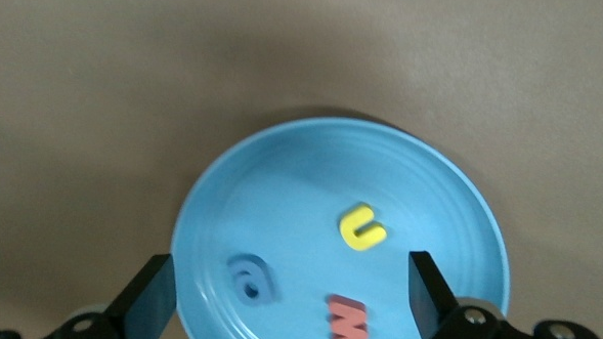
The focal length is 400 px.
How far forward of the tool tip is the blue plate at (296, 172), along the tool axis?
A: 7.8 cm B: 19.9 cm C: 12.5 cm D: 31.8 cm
A
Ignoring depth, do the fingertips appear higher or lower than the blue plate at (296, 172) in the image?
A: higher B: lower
B
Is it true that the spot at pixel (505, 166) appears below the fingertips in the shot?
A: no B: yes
A
